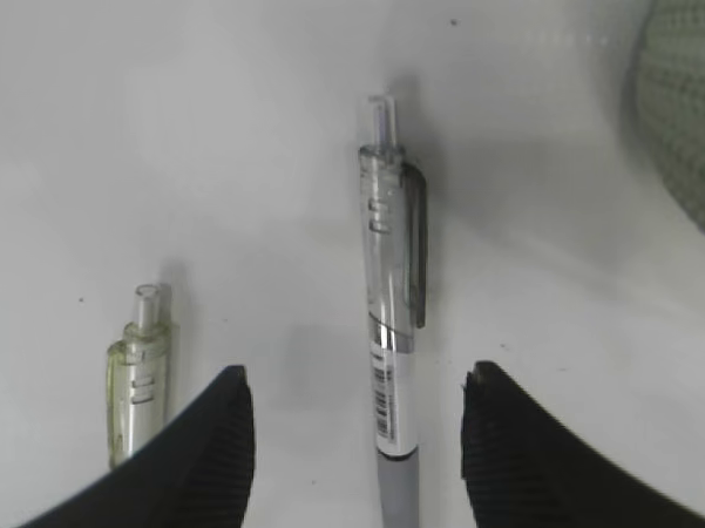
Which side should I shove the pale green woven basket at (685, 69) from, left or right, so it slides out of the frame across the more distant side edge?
Right.

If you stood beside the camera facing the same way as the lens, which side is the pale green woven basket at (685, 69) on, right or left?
Right.

